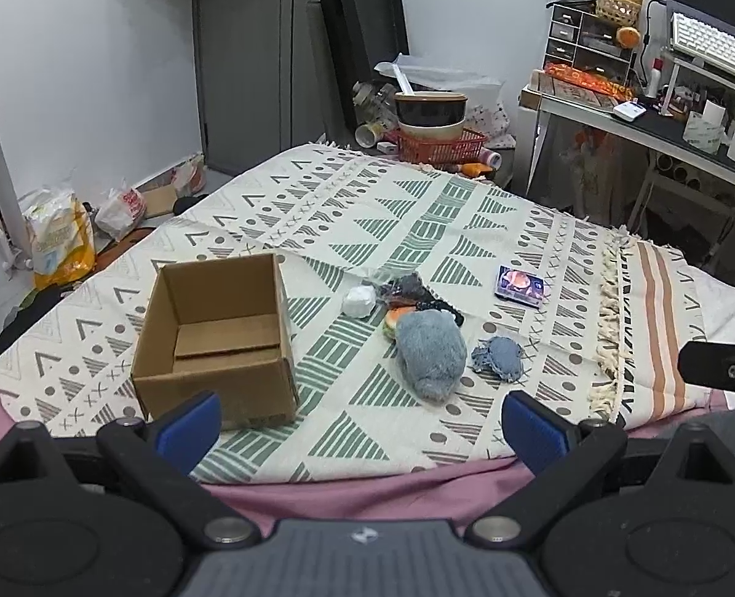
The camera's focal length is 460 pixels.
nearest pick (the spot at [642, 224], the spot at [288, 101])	The spot at [642, 224].
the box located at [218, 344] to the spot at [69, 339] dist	231 mm.
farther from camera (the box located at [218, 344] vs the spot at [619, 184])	The spot at [619, 184].
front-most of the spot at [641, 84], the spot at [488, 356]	The spot at [488, 356].
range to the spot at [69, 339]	546 mm.
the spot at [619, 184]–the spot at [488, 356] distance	804 mm.
